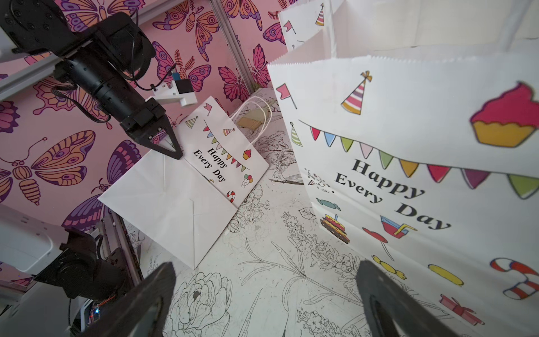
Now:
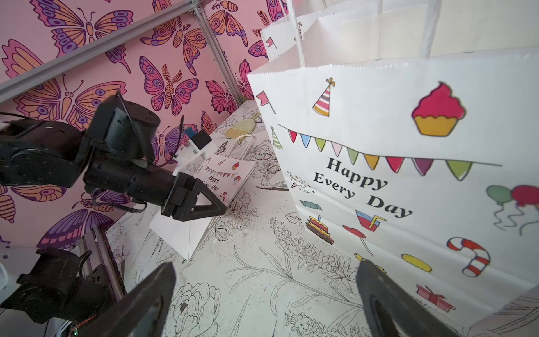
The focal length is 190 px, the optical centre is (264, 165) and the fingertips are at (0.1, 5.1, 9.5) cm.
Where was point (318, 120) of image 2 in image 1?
[346, 119]
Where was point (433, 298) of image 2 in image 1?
[458, 310]
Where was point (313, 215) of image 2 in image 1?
[330, 214]
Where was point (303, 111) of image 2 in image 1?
[329, 108]
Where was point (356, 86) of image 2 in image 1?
[399, 82]
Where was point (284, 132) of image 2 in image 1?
[305, 129]
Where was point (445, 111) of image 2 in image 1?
[518, 117]
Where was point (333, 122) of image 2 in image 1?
[364, 122]
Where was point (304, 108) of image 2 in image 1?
[331, 104]
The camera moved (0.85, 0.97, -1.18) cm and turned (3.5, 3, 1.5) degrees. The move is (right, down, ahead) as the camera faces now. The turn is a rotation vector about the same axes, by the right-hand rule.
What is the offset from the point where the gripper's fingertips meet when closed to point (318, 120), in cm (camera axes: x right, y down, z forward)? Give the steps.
Same point in image 1: (346, 119)
Lens distortion: small, but non-square pixels can throw off triangulation
Estimated depth: about 15.8 cm
Right of the camera: about 4.5 cm
Down from the camera: about -3.5 cm
Offset = (right, down, depth) - fingertips = (4.5, -3.5, 15.8) - (0.1, 5.1, 9.5) = (4.4, -8.6, 6.3) cm
Between the fingers? no
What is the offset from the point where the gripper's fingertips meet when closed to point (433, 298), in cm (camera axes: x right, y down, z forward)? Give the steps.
Same point in image 1: (458, 310)
Lens distortion: small
Corrected for the turn = (458, 310) rotated by (-3.5, -3, -1.5) degrees = (451, 316)
Disparity in x = 451 - 433 = 18 px
Pixels from centre = 451 - 264 = 187 px
Depth = (focal length * move right - pixels from centre * move ahead) / disparity = (190 * 0.85 - 187 * (-1.18)) / 18 = (161.5 - (-220.66)) / 18 = 382.16 / 18 = 21.2 cm
Right of the camera: about 18.9 cm
Down from the camera: about 13.9 cm
Offset = (right, down, depth) - fingertips = (18.9, 13.9, 21.2) - (0.1, 5.1, 9.5) = (18.8, 8.8, 11.7) cm
Between the fingers? no
